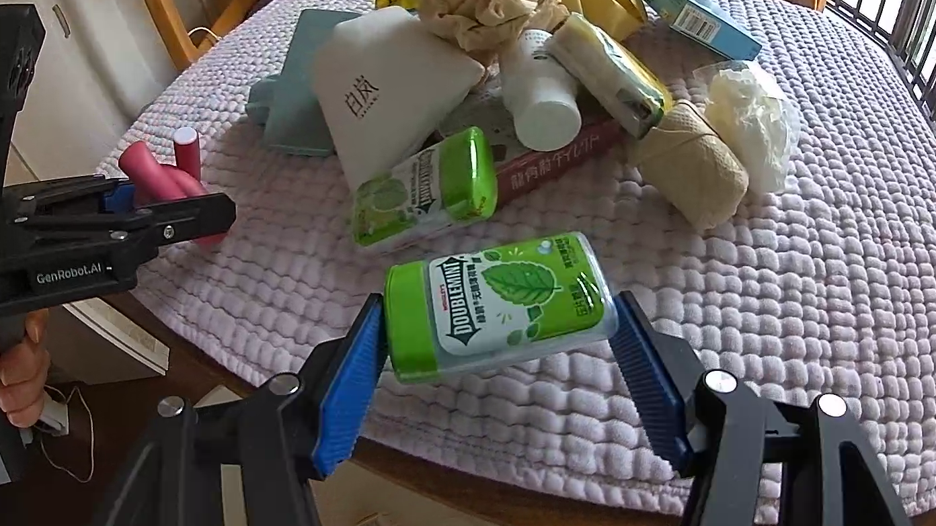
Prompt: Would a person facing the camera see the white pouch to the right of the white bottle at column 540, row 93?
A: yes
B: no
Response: A

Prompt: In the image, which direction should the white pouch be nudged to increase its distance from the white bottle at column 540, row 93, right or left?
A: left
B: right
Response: A

